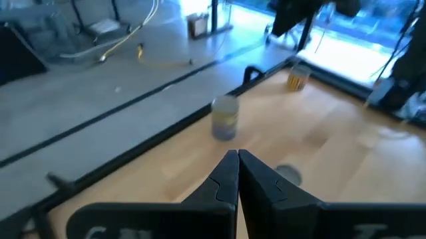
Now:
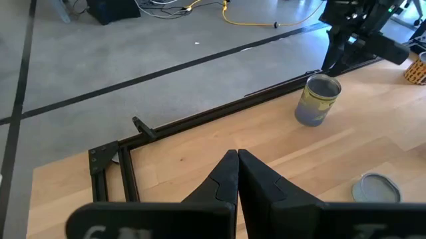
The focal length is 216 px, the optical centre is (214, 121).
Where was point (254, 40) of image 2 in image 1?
[174, 78]
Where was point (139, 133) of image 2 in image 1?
[56, 189]
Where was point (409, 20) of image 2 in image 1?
[290, 46]
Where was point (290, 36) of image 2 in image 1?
[206, 69]
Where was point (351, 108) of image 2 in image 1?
[255, 118]
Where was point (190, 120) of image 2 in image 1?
[114, 162]
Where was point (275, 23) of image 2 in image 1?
[190, 60]
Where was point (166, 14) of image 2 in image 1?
[78, 65]
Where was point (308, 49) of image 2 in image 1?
[223, 78]
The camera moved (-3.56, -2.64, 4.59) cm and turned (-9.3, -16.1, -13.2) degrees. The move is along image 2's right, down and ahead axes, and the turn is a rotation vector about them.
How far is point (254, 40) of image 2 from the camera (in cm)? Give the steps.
In image 1: (174, 78)
Lens distortion: small
Without the rotation = (174, 78) rotated by (9.3, 16.1, 13.2) degrees = (250, 39)
Disparity in x = 250 - 254 = -4 px, too small to triangulate
Depth ~ 216.7 cm
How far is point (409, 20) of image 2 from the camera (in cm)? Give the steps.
In image 1: (290, 46)
Lens distortion: small
Without the rotation = (290, 46) rotated by (9.3, 16.1, 13.2) degrees = (402, 19)
Disparity in x = 402 - 409 = -7 px, too small to triangulate
Depth ~ 232.4 cm
